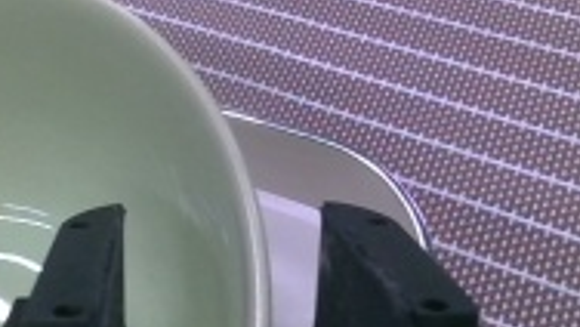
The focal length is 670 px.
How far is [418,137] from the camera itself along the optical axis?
17.3 centimetres

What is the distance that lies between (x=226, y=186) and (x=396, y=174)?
94 mm

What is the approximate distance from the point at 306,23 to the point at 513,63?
5.4 centimetres

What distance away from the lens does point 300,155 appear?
152 mm

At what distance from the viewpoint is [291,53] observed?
18.7 centimetres

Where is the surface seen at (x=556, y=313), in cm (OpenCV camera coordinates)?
(5.4, 3.1, 14.9)

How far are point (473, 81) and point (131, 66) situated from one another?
10.5 cm

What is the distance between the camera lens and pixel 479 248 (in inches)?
6.16

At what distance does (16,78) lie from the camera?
11.8 cm

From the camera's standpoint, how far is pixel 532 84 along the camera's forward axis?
0.181 meters

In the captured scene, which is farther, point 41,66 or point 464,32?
point 464,32

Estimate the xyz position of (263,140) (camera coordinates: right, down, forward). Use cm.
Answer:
(-0.6, -0.5, 15.3)

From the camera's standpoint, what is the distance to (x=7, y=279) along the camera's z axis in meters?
0.134

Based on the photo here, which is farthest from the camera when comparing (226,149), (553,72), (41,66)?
(553,72)

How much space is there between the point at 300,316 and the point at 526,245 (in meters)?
0.052

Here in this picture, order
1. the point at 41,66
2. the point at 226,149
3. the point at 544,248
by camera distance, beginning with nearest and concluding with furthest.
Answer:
1. the point at 226,149
2. the point at 41,66
3. the point at 544,248

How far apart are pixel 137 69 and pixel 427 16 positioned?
11.1cm

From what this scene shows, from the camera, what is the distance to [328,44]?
0.188m

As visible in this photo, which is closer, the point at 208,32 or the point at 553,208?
the point at 553,208

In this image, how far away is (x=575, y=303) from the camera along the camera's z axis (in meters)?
0.150

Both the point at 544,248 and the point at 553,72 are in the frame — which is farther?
the point at 553,72

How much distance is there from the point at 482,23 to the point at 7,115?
128mm

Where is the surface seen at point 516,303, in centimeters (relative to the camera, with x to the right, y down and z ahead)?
(4.7, 3.0, 15.0)
